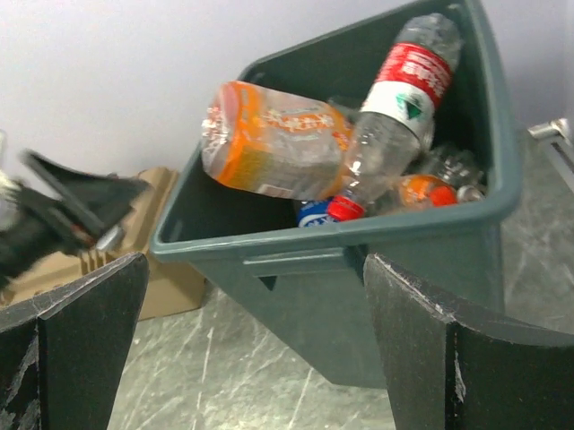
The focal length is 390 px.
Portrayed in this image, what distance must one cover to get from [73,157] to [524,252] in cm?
83.5

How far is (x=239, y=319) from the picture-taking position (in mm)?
681

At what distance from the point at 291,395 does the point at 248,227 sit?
27.0 centimetres

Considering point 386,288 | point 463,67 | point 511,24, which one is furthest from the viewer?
point 511,24

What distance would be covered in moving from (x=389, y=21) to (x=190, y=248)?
0.33m

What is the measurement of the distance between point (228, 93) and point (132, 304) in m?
0.27

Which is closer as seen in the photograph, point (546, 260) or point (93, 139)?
point (546, 260)

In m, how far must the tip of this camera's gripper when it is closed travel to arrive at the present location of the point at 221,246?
0.13

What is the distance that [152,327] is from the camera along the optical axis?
76.3 centimetres

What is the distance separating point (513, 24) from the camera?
1.904 ft

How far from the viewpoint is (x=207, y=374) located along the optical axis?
629 millimetres

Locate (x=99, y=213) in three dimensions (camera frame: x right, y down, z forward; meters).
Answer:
(-0.189, -0.001, 0.381)

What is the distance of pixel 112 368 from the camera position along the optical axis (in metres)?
0.12

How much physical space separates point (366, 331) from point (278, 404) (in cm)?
25.9

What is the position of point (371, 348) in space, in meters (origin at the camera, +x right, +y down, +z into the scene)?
(0.084, 0.133, 0.390)

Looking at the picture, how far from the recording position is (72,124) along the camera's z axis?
0.74 meters

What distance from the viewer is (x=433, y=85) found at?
1.237 feet

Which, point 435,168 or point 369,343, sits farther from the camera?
point 435,168

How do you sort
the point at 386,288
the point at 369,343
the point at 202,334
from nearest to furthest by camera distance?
the point at 386,288 < the point at 369,343 < the point at 202,334

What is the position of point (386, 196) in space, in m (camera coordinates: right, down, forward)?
(0.093, -0.017, 0.373)

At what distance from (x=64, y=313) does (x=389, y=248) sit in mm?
198

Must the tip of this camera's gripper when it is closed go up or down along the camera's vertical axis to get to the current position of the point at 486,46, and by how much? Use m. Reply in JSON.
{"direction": "up", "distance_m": 0.145}

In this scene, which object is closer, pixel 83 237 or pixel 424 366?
pixel 424 366

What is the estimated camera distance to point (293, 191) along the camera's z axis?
1.234ft

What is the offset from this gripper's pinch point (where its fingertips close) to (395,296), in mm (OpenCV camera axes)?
(43, 6, -35)

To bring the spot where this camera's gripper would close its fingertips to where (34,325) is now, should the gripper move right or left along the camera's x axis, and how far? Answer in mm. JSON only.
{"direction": "left", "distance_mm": 40}

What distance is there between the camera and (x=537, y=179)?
2.013 feet
